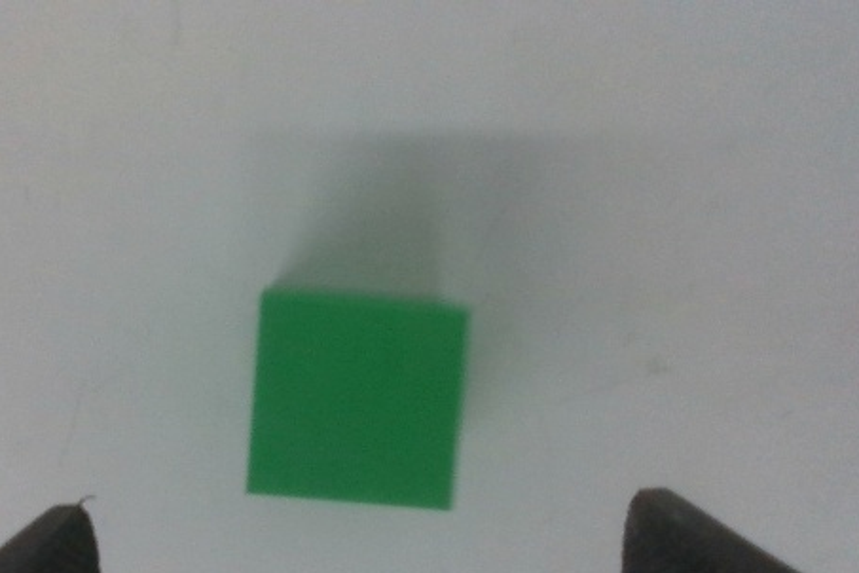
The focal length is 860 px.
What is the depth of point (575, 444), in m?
0.248
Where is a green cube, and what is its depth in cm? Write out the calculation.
Location: (359, 351)
Edges: (348, 499), (366, 295)
Span in pixels = √((366 − 348)² + (499 − 295)²) = 205 px
Physical span ≈ 4.8 cm
Distance from the camera = focal length × physical span ÷ span in pixels = 860 × 4.8 ÷ 205 = 20.1 cm
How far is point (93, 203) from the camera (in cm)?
24.2
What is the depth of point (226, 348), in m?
0.246
